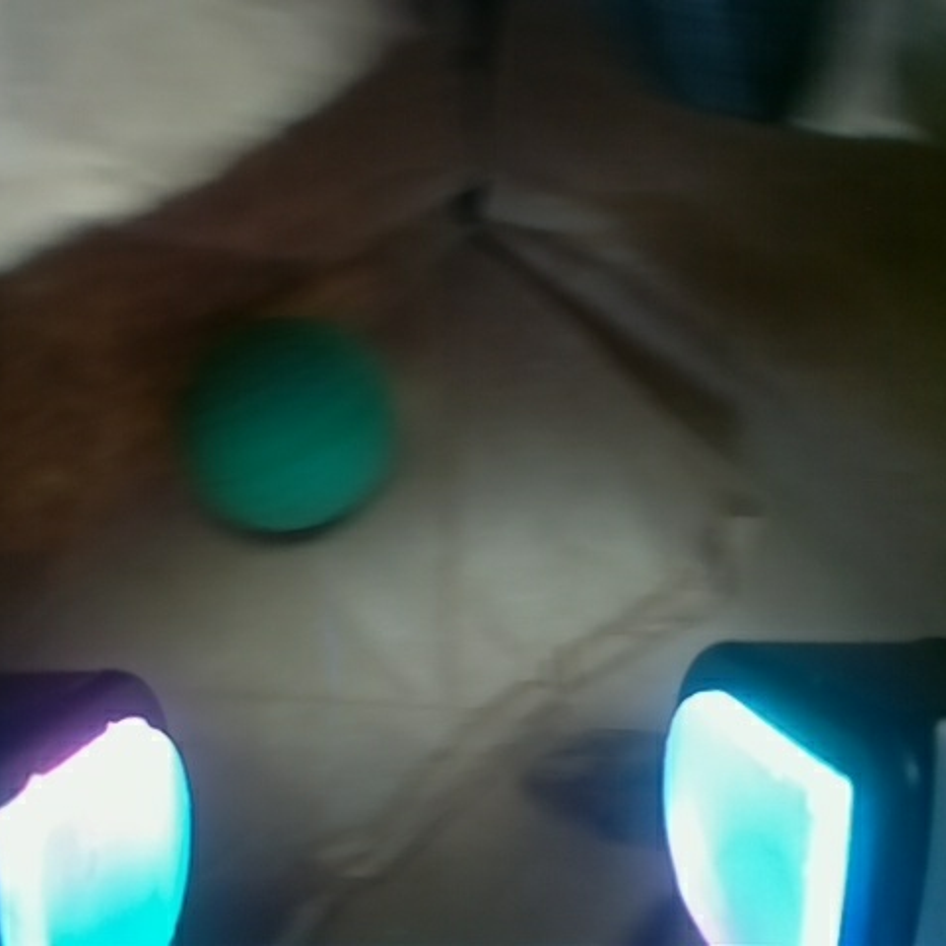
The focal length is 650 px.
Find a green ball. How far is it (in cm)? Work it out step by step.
Pixel: (284, 426)
Edges: (286, 320), (286, 535)
Span in pixels = 535 - 320 = 215 px
Physical span: about 4.5 cm
Depth = focal length * physical span / span in pixels = 650 * 4.5 / 215 = 13.6 cm
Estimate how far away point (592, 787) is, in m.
0.124
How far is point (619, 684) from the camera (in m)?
0.128
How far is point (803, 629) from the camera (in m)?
0.126
